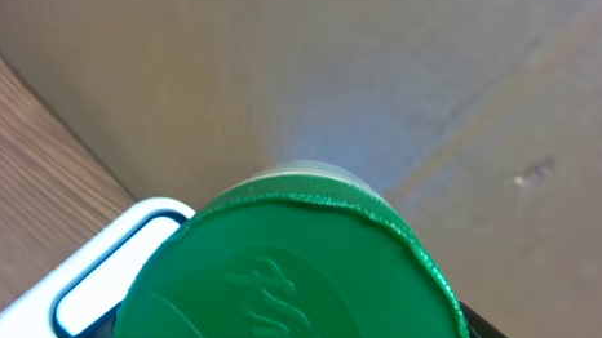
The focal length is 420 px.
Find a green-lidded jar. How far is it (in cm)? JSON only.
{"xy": [291, 306], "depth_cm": 7.0}
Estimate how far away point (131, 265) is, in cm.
21.5
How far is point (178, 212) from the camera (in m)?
0.24
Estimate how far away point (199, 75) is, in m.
0.29
